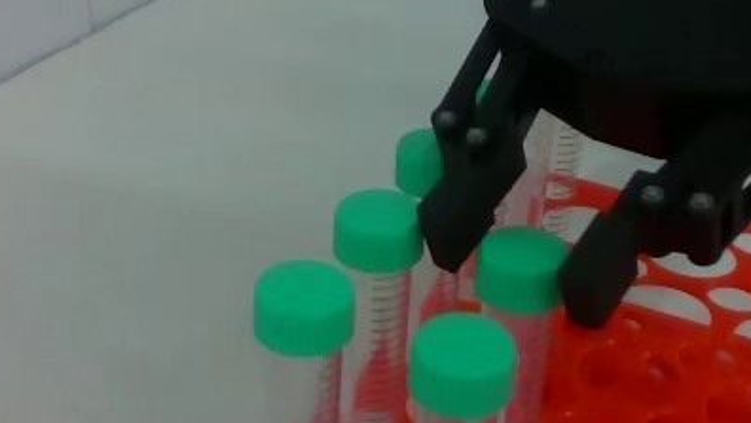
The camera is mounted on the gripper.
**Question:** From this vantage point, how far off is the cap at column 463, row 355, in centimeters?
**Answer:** roughly 21.9 centimeters

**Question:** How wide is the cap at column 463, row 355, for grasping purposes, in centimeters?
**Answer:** roughly 2.0 centimeters

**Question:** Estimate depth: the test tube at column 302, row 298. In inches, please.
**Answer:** roughly 9.1 inches

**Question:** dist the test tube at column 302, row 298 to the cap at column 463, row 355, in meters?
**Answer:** roughly 0.036 meters

